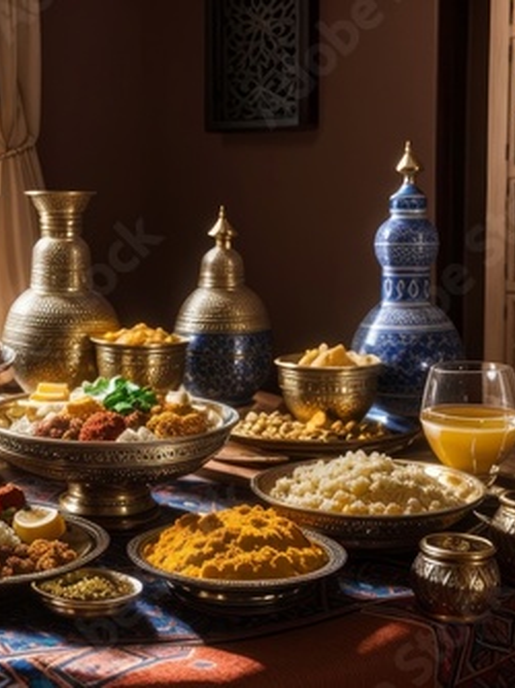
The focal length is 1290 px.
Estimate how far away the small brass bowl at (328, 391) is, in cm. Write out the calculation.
Edges: (277, 383), (376, 394)
Actual size ≈ 19.1 cm
Size in pixels = √((376 - 277)² + (394 - 383)²) = 100 px
Depth = focal length · actual size / size in pixels = 1290 · 19.1 / 100 = 246.4 cm
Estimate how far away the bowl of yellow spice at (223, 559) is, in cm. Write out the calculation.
Edges: (127, 554), (347, 554)
Actual size ≈ 29.2 cm
Size in pixels = 347 - 127 = 220 px
Depth = focal length · actual size / size in pixels = 1290 · 29.2 / 220 = 171.2 cm
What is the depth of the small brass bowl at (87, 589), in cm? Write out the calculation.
Edges: (32, 589), (143, 589)
Actual size ≈ 14.1 cm
Size in pixels = 143 - 32 = 111 px
Depth = focal length · actual size / size in pixels = 1290 · 14.1 / 111 = 163.9 cm
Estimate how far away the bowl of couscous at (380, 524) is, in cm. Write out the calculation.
Edges: (251, 480), (475, 508)
Actual size ≈ 33.9 cm
Size in pixels = √((475 - 251)² + (508 - 480)²) = 226 px
Depth = focal length · actual size / size in pixels = 1290 · 33.9 / 226 = 193.5 cm
